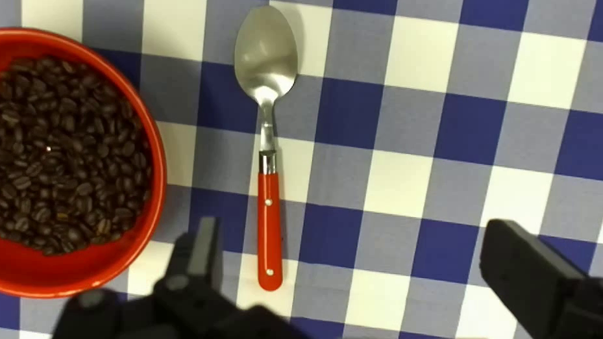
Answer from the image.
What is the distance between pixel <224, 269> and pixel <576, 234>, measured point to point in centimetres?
about 24.3 cm
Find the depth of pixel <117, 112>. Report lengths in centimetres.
about 29.8 cm
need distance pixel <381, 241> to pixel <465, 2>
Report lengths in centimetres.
about 16.3 cm
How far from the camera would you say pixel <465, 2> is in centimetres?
about 30.9 cm
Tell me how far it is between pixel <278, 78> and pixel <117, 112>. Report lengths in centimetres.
about 10.6 cm
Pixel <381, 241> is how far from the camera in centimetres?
about 33.8 cm
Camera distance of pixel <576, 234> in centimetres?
about 34.2 cm
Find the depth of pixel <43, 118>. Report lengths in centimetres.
about 29.9 cm
